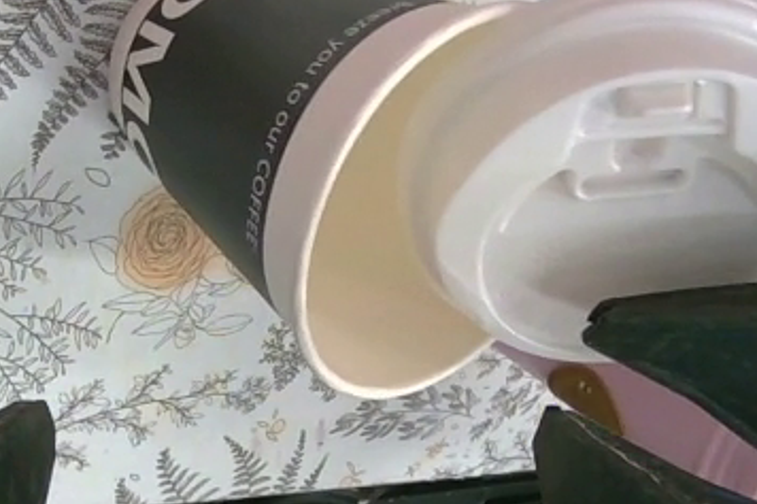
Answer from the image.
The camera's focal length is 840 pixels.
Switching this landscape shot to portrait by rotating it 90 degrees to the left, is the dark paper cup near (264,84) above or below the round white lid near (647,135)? Below.
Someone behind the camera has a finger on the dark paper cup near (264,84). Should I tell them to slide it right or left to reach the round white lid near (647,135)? Right.
